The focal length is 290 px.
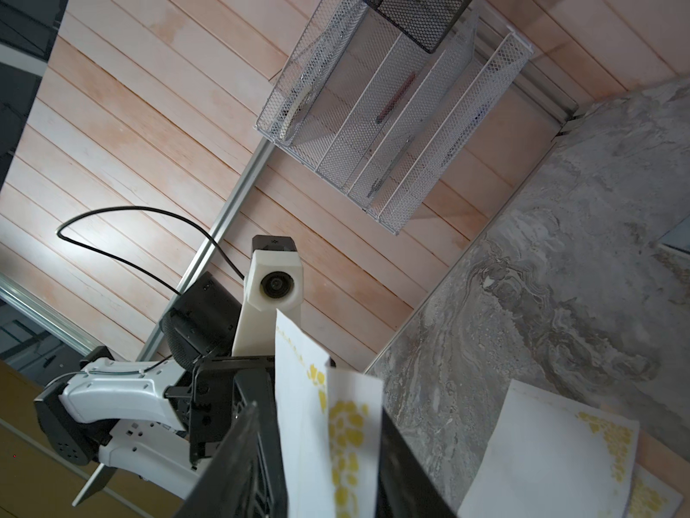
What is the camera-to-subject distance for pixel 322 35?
0.455 m

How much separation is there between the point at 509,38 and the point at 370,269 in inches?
16.70

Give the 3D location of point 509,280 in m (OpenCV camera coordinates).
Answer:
(0.223, 0.027, 0.425)

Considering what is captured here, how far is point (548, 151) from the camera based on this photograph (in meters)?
0.571

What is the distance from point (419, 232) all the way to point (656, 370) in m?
0.410

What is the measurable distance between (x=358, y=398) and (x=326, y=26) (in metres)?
0.553

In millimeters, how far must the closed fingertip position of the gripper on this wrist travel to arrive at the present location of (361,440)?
30

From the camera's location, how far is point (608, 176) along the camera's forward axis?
1.256ft

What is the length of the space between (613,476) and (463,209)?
1.494 ft

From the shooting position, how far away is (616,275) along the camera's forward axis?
30.7 cm

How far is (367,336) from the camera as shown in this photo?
0.672m

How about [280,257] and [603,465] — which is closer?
[280,257]

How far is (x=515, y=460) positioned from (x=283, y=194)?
1.737ft

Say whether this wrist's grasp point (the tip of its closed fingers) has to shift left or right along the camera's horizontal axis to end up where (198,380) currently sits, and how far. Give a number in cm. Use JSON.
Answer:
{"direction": "left", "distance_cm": 8.1}

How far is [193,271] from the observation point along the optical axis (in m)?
0.631

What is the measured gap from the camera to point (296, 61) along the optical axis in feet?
1.535

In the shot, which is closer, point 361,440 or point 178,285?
point 361,440

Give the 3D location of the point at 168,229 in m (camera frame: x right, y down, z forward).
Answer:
(-0.406, -0.062, 0.621)

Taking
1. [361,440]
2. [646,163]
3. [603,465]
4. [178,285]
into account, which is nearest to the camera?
[361,440]

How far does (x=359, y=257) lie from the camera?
636mm

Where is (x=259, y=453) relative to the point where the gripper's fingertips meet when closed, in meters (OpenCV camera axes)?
(-0.033, 0.039, 0.043)

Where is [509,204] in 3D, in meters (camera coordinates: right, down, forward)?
(0.291, -0.092, 0.554)

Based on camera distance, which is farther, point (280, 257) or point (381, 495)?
point (280, 257)

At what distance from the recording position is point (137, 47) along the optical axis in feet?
1.782

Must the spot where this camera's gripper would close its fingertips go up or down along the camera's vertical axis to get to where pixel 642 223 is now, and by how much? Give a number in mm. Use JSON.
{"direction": "up", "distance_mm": 82}

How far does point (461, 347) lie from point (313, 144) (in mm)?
395

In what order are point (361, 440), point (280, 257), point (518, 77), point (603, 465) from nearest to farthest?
point (361, 440)
point (280, 257)
point (603, 465)
point (518, 77)
